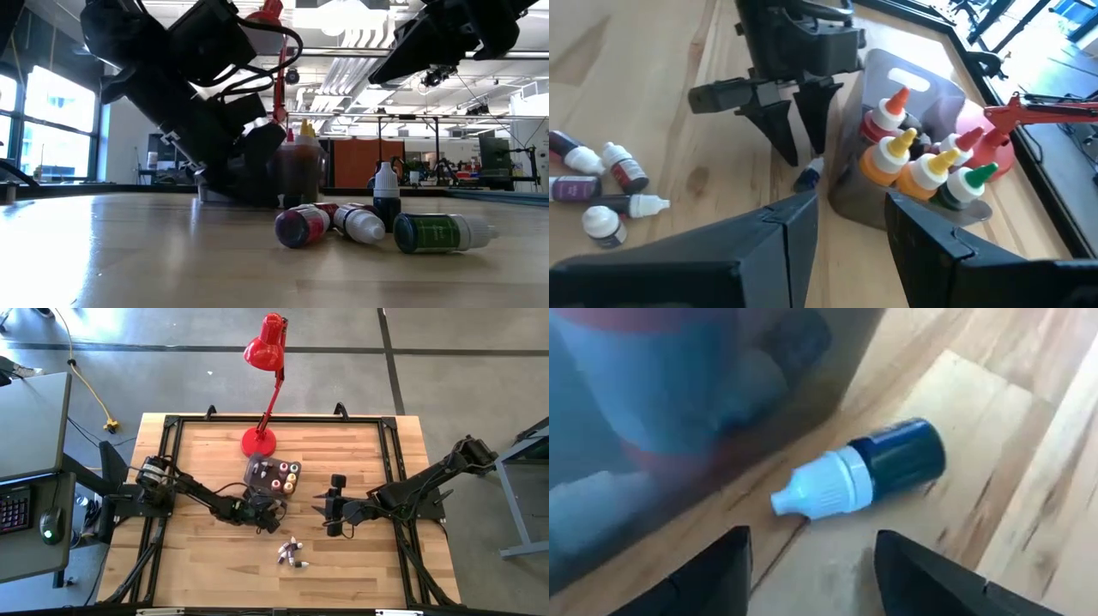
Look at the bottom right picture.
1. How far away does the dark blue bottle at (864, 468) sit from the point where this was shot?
The dark blue bottle at (864, 468) sits about 107 millimetres away.
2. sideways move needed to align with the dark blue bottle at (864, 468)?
It comes to 11 millimetres to the right.
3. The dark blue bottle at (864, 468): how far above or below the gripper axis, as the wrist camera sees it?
21 millimetres up in the wrist view.
